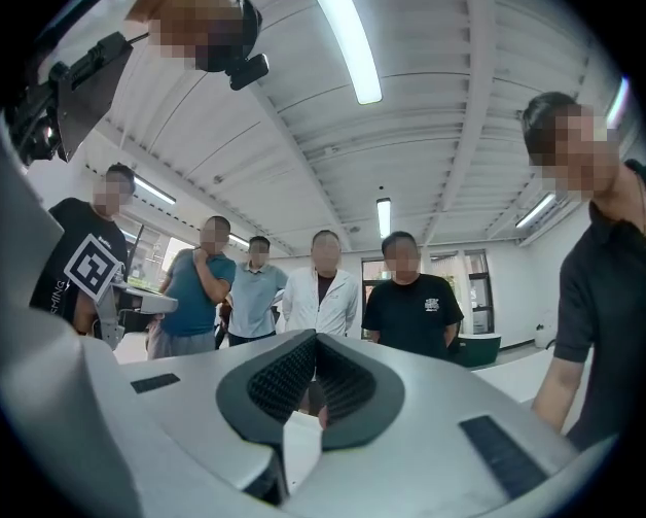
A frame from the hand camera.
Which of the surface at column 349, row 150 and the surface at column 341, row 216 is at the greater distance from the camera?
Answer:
surface at column 341, row 216
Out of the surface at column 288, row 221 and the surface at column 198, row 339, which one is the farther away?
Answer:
surface at column 288, row 221
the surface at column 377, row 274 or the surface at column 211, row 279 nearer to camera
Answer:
surface at column 211, row 279
